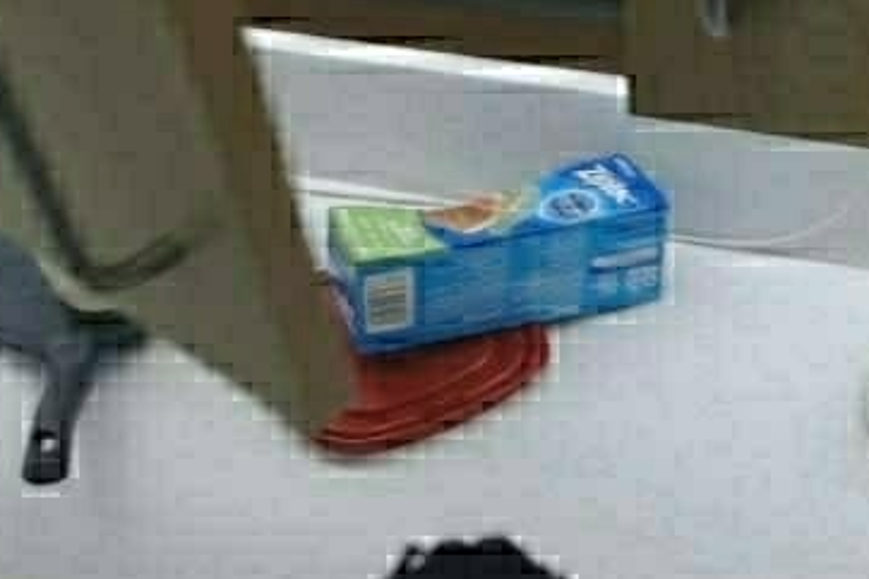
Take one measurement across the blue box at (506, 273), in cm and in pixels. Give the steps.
Physical size ≈ 7.2 cm
Edges: (491, 195), (516, 325)
Apparent size = √((516 − 491)² + (325 − 195)²) = 132 px
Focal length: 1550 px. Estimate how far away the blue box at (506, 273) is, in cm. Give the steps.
Depth = focal length × physical size ÷ apparent size = 1550 × 7.2 ÷ 132 = 84.5 cm
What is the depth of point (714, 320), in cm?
86.6
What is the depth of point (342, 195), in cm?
96.3
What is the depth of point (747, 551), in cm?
75.5
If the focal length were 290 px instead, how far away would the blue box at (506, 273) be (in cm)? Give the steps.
Depth = focal length × physical size ÷ apparent size = 290 × 7.2 ÷ 132 = 15.8 cm
